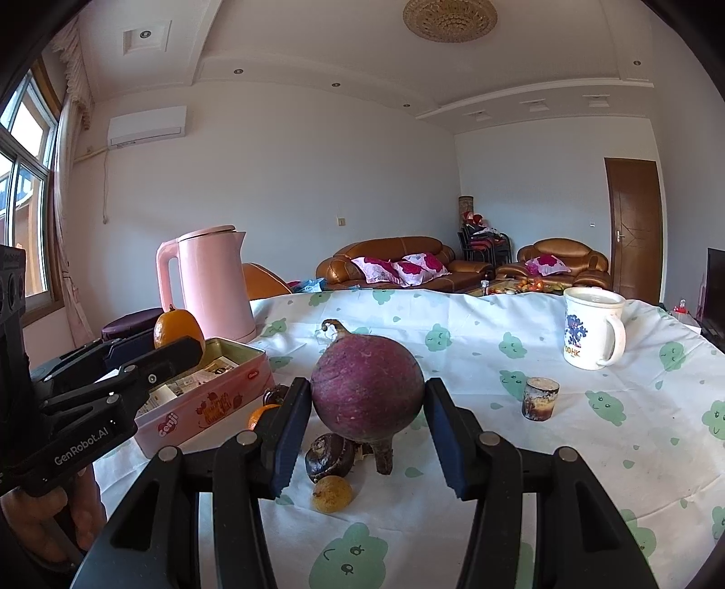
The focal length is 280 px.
the purple root at (367, 392) distance from viewpoint - 9.6 centimeters
point (585, 286) distance from viewpoint - 238.1 centimeters
the tin at (213, 403) distance from viewpoint - 25.8 centimeters
the mug at (591, 329) distance from viewpoint - 26.6 centimeters
point (186, 318) distance from viewpoint - 14.5 centimeters
point (380, 514) distance from viewpoint - 15.1 centimeters
